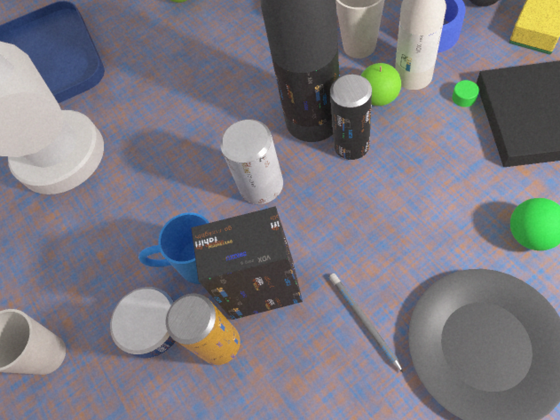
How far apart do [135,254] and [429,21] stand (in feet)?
1.689

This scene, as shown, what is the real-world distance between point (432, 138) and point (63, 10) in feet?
2.427

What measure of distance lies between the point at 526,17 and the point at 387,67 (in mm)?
246

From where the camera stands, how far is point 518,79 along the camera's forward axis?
0.724m

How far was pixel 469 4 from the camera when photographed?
2.761ft

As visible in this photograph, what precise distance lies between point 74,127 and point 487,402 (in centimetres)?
69.3

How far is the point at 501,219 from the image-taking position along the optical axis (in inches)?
26.10

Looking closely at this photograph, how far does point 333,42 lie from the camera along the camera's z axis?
604 mm

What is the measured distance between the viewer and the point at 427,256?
25.79 inches

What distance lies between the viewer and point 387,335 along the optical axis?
0.618m

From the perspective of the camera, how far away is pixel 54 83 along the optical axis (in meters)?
0.882

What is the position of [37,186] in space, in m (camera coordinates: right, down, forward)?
(-0.361, -0.035, 0.757)

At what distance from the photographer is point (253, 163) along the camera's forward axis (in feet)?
2.044

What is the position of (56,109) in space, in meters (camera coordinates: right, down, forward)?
(-0.296, -0.133, 0.669)

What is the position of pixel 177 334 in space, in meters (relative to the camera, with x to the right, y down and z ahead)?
(-0.105, 0.127, 0.517)

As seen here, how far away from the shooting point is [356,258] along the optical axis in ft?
2.189
